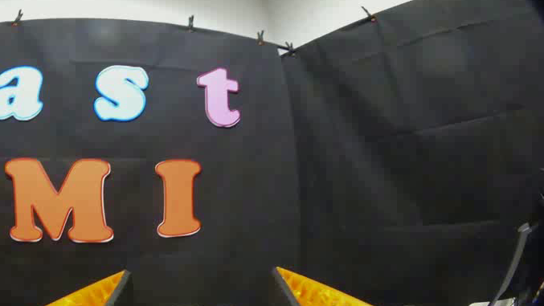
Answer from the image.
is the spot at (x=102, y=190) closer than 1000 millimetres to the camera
Yes.
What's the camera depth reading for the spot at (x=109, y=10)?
Approximately 917 millimetres.
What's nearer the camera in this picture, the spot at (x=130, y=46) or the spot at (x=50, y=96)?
The spot at (x=50, y=96).
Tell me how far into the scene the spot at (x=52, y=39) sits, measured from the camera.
Approximately 591 millimetres.
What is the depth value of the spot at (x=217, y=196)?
Approximately 893 millimetres.
